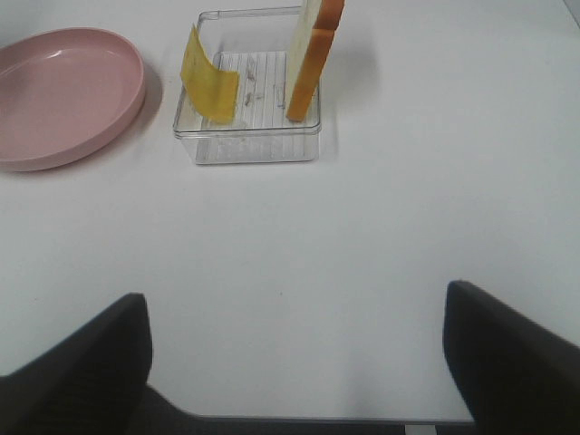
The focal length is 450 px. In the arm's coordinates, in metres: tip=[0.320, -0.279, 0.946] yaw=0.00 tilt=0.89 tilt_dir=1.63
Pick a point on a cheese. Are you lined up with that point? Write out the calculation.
Cheese: at (210, 86)
Spot straight below the gripper: (305, 408)
Error right in the image ≈ -0.094 m
Error up in the image ≈ 0.317 m
Image right, in the arm's axes = (cos(yaw), sin(yaw)) = (cos(0.00), sin(0.00)) = (1.000, 0.000)
Image up, in the arm's axes = (-sin(yaw), cos(yaw)) = (0.000, 1.000)
Move = error right × image right + error up × image up = -0.094 × (1.000, 0.000) + 0.317 × (0.000, 1.000) = (-0.094, 0.317) m
New position = tip + move = (0.320, -0.279) + (-0.094, 0.317) = (0.226, 0.038) m
Length of the move = √((-0.094)² + 0.317²) = 0.331 m
Lined up (within 0.02 m)? 0.331 ≥ 0.02, so no
